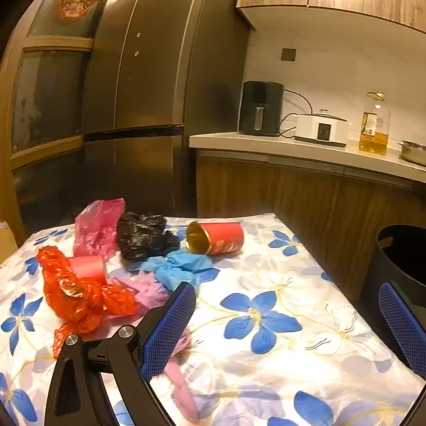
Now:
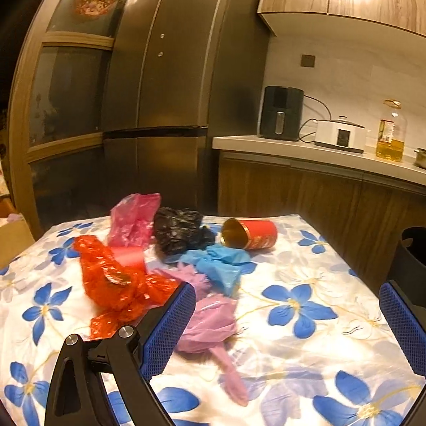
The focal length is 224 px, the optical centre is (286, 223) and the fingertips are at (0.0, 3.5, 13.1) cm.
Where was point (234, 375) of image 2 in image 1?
[184, 392]
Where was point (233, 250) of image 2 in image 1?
[195, 256]
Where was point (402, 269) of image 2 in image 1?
[378, 273]
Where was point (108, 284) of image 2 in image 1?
[64, 297]
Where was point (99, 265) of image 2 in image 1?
[56, 278]
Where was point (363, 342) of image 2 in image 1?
[329, 358]
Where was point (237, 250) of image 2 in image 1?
[198, 256]
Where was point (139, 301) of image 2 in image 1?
[95, 313]
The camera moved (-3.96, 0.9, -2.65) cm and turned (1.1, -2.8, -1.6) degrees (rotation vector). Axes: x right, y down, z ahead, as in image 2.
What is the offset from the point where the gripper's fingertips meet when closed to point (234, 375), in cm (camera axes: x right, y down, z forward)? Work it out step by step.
Same point in image 1: (184, 392)
Lens distortion: too large to triangulate
Depth: about 17.0 cm
Right of the camera: about -4.9 cm
Down from the camera: about 14.3 cm
Offset = (right, down, depth) - fingertips = (-4.9, 14.3, 17.0) - (0.0, 3.5, 13.1) = (-4.9, 10.8, 3.9) cm
If I closed now, would that point be between the fingertips? no
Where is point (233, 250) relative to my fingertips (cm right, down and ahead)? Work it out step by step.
Same point in image 1: (195, 256)
Lens distortion: too large to triangulate
Depth: about 33.2 cm
Right of the camera: about -8.1 cm
Down from the camera: about 4.2 cm
Offset = (right, down, depth) - fingertips = (-8.1, 4.2, 33.2) - (0.0, 3.5, 13.1) = (-8.1, 0.7, 20.1) cm
If I closed now, would that point be between the fingertips? no
